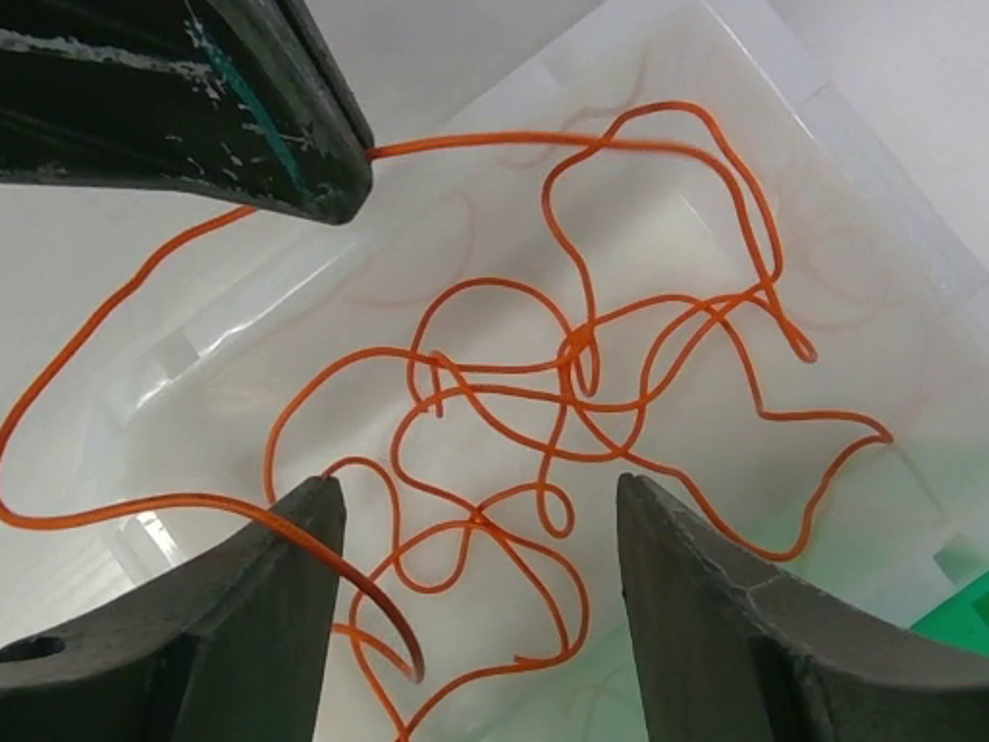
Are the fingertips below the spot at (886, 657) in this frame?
No.
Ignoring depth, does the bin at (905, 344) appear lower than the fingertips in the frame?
No.
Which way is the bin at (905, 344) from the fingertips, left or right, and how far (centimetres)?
Looks like 11.2 centimetres to the right.
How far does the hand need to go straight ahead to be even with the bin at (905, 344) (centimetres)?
Looks like 6.6 centimetres.
